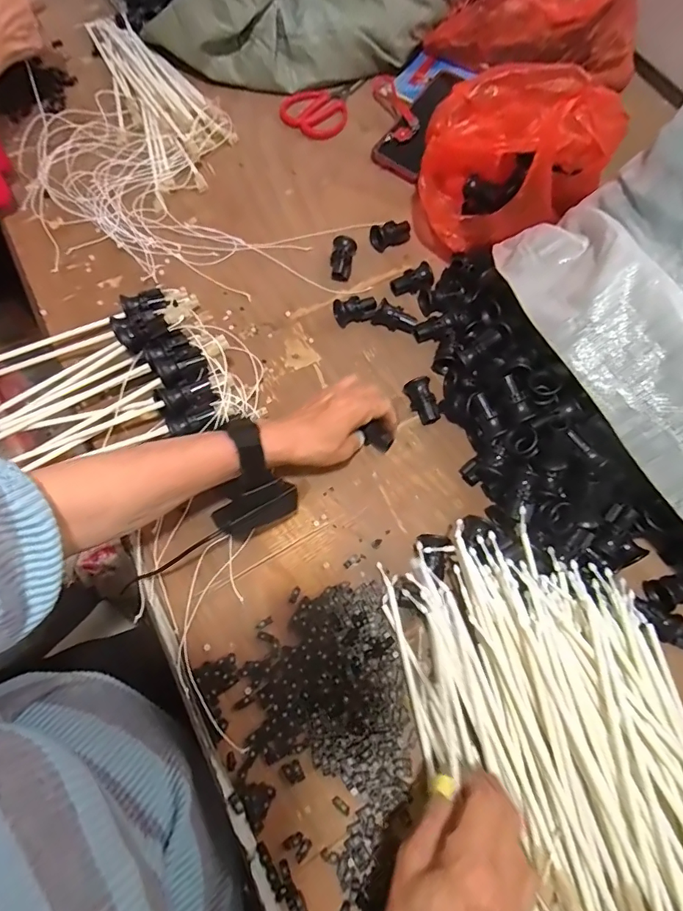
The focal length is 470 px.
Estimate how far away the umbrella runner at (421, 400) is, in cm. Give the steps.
Opposite edges: (414, 378), (428, 425)
Physical size ~ 5.1 cm
Size in the image = sqrt((428 - 414)**2 + (425 - 378)**2) = 49 px
Distance = focal length * physical size / size in the image = 470 * 5.1 / 49 = 48.9 cm
